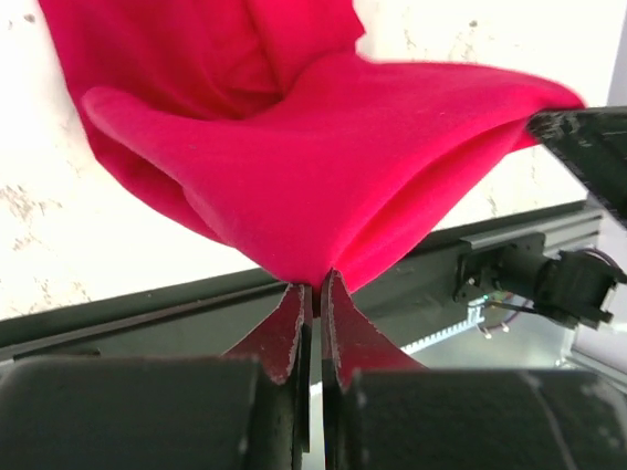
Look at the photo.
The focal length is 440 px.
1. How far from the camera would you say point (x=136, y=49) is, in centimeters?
27.1 cm
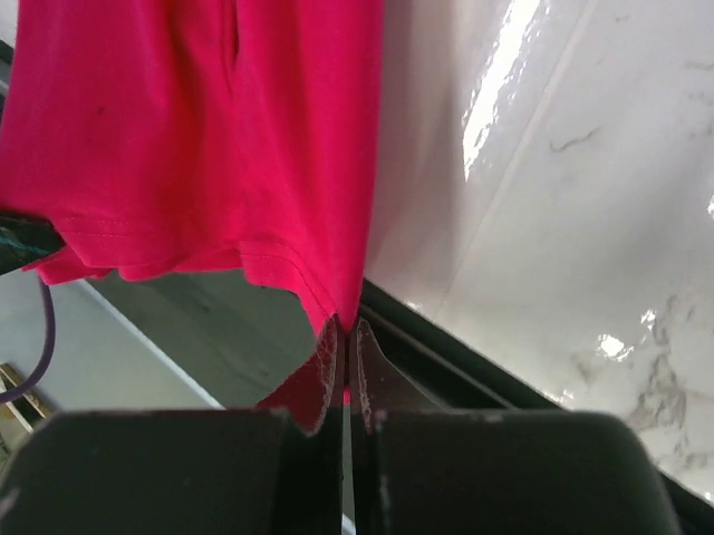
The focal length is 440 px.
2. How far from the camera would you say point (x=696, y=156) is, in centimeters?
10.5 cm
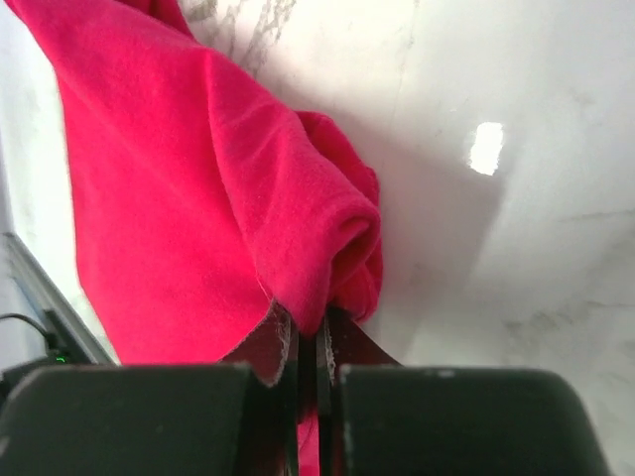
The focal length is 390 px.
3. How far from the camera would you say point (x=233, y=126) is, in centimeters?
13.6 cm
